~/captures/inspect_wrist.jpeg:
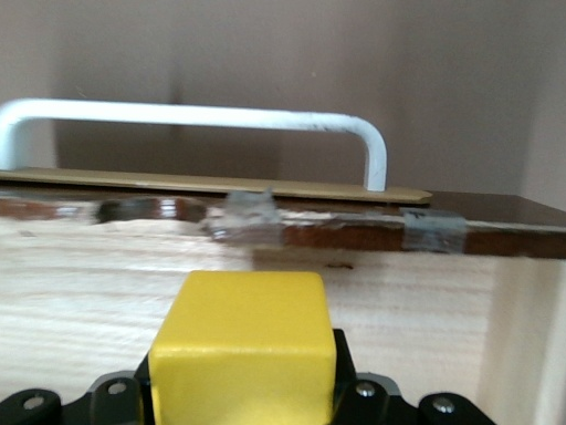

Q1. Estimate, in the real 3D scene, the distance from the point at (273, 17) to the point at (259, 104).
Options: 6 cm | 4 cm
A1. 6 cm

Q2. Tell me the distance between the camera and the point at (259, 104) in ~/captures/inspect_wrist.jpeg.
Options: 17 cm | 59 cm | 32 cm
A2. 32 cm

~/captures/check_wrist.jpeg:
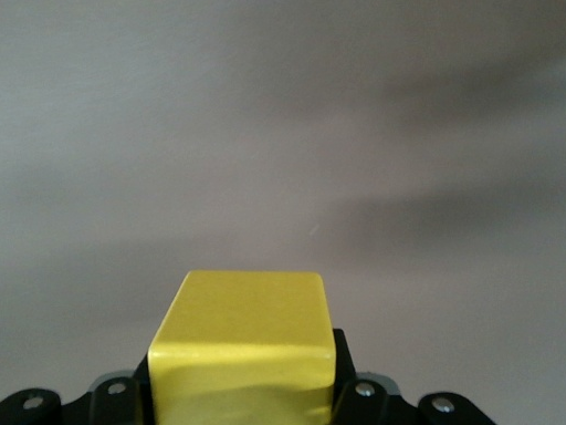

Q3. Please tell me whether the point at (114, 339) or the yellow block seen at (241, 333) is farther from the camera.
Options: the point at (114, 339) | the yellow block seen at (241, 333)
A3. the point at (114, 339)

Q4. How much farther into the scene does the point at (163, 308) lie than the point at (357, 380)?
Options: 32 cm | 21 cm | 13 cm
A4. 21 cm

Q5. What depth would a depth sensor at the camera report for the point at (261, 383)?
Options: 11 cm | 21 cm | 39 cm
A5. 11 cm

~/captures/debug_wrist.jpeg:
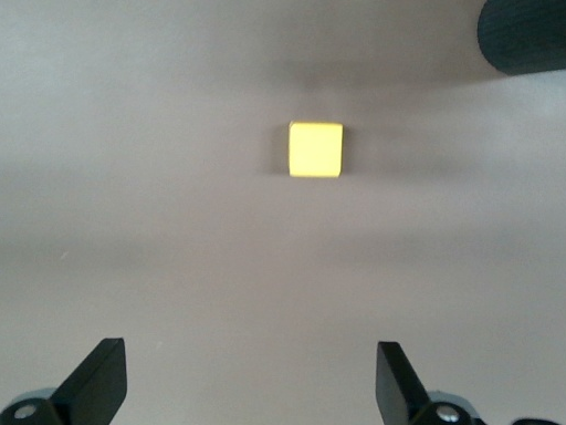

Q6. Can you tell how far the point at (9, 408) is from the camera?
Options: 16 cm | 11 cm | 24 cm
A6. 11 cm

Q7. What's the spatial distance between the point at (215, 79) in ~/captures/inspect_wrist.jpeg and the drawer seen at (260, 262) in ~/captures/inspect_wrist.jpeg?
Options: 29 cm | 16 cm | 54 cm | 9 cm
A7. 16 cm

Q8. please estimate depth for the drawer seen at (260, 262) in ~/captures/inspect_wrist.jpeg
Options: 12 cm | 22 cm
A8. 22 cm

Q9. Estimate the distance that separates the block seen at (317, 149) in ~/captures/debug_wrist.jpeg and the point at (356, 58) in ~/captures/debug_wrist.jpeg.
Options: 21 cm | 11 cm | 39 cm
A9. 11 cm

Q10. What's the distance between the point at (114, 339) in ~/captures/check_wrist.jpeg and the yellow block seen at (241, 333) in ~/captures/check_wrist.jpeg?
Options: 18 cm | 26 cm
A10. 26 cm

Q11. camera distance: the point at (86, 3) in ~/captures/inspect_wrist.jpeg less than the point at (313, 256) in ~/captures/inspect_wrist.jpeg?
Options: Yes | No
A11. No

